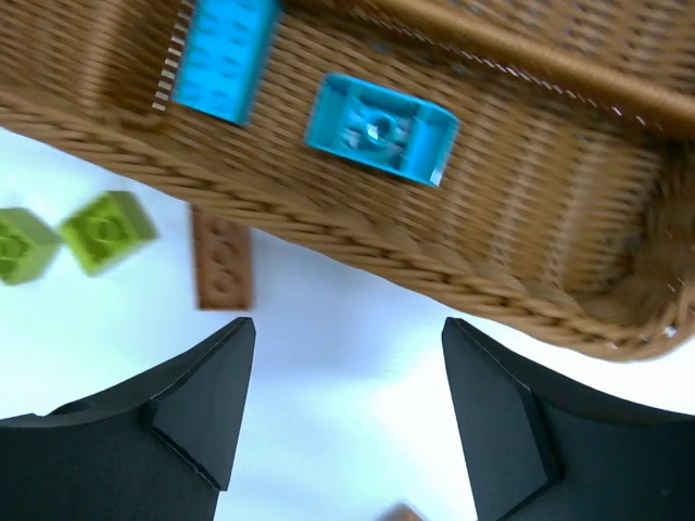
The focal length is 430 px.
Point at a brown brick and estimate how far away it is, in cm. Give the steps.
Pixel: (220, 271)
Edges: (194, 259), (250, 255)
Apparent size = √((250 - 194)² + (259 - 255)²) = 56 px
Real size ≈ 3.2 cm
Distance from the camera = focal length · real size / apparent size = 430 · 3.2 / 56 = 24.6 cm
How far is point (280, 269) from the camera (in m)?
0.244
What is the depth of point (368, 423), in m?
0.254
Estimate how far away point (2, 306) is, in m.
0.266
